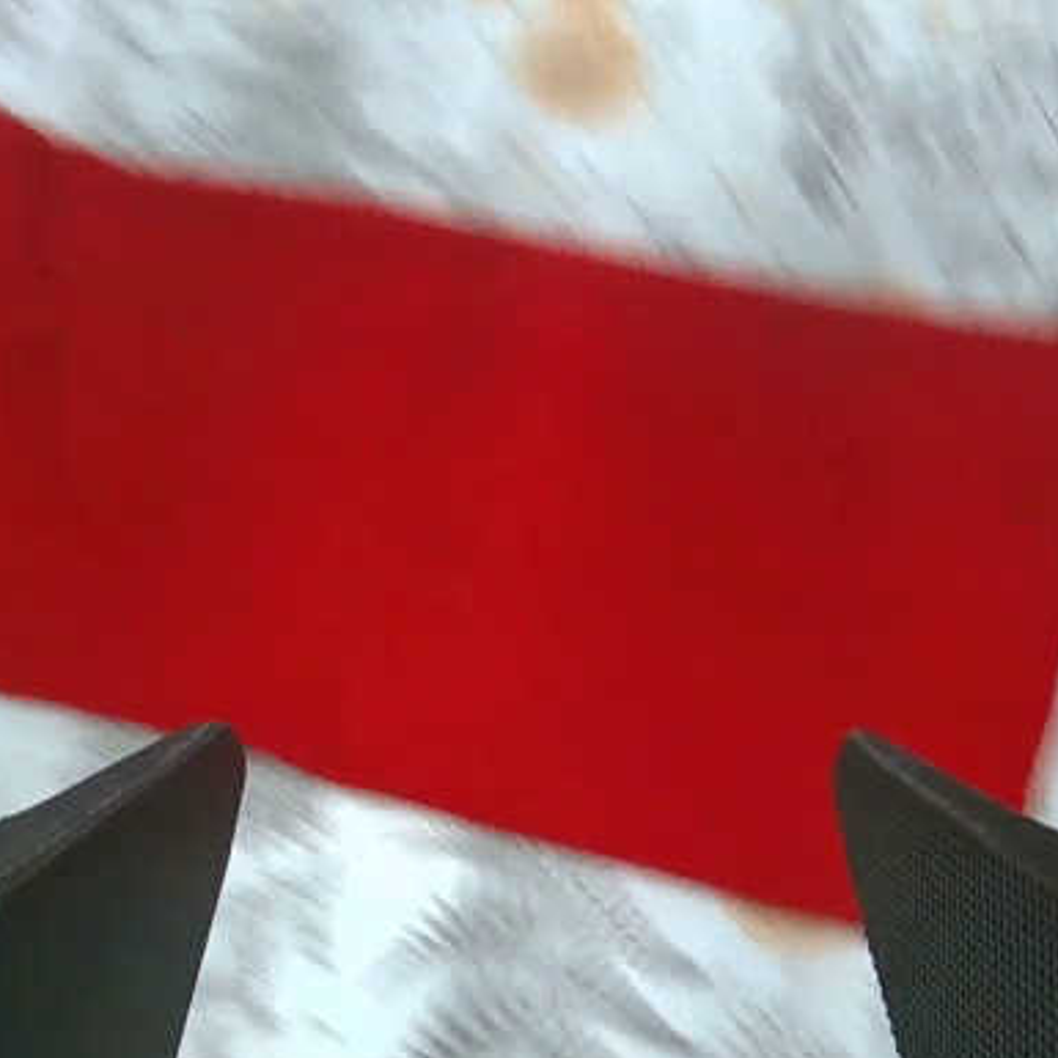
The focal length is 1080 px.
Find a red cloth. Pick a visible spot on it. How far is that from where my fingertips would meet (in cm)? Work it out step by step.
Where the fingertips would meet: pixel (529, 753), depth ≈ 14.9 cm
Red cloth: pixel (539, 542), depth ≈ 34.2 cm
Ahead = object depth − fingertip depth = 34.2 − 14.9 = 19.3 cm
Right of the fingertips ≈ 0.2 cm
Down from the fingertips ≈ -4.3 cm
Straight-line distance = √(ahead² + right² + down²) = √(19.3² + 0.2² + (-4.3)²) = 19.8 cm
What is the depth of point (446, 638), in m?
0.336
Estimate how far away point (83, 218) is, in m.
0.372
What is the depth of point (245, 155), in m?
0.377
